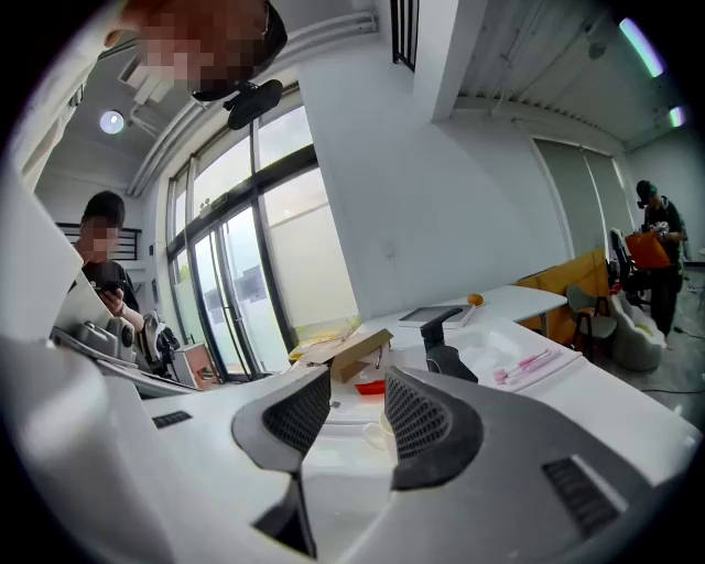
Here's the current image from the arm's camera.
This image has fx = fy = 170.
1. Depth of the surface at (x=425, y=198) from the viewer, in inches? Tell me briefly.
The camera sees the surface at (x=425, y=198) at a depth of 48.5 in.
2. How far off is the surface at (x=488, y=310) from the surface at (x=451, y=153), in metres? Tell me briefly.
Taking depth into account, the surface at (x=451, y=153) and the surface at (x=488, y=310) are 1.394 m apart.
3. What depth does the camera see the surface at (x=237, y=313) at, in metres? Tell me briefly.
Looking through the camera, the surface at (x=237, y=313) is about 1.990 m away.
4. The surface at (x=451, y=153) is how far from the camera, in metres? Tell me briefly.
From the lens, the surface at (x=451, y=153) is about 1.154 m away.
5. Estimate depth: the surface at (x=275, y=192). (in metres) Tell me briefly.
In this image, the depth of the surface at (x=275, y=192) is roughly 1.810 m.
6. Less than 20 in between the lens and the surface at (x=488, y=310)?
no
